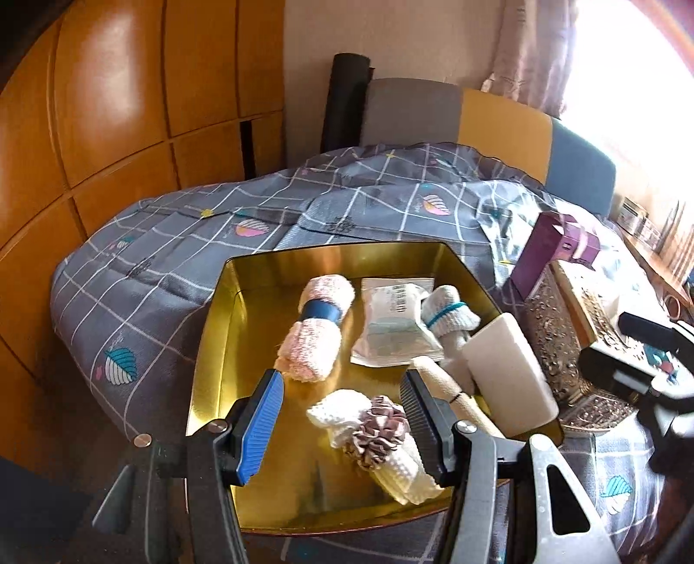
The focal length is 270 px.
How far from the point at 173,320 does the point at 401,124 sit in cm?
100.3

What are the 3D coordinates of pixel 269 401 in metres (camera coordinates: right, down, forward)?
(-0.028, 0.039, 0.098)

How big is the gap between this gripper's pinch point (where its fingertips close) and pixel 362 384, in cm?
11.6

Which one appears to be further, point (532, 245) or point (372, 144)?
point (372, 144)

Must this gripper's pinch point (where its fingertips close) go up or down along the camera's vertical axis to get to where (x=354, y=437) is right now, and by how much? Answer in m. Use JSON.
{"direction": "down", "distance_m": 0.052}

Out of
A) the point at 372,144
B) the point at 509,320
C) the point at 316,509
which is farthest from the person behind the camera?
the point at 372,144

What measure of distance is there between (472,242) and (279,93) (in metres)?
1.283

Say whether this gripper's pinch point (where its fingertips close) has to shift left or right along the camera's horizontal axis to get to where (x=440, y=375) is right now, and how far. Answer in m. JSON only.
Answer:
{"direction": "right", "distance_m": 0.077}

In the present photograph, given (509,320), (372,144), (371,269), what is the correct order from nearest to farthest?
1. (509,320)
2. (371,269)
3. (372,144)

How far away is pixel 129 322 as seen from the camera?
0.280 meters

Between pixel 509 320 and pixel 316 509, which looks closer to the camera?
pixel 316 509

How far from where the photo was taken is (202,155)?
0.785m

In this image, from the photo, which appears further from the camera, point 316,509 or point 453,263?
point 453,263

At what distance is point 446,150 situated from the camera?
0.753 m

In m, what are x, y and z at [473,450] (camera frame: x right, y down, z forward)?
(0.038, 0.042, 0.061)

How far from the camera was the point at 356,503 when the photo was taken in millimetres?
161

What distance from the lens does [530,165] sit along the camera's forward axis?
71.8 centimetres

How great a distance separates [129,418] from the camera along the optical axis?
195mm

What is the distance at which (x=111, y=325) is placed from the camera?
0.897 ft

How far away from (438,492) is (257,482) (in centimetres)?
13.9

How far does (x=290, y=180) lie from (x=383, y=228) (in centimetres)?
32.8

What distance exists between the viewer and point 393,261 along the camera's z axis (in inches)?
13.09

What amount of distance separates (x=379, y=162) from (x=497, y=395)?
0.653 metres

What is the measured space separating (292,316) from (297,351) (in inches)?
3.44

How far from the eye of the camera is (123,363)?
235mm

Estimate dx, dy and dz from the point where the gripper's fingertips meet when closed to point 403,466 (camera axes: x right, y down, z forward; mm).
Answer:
(42, 75, 21)

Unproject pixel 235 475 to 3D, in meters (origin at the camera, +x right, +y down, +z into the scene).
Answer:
(-0.030, 0.049, 0.060)
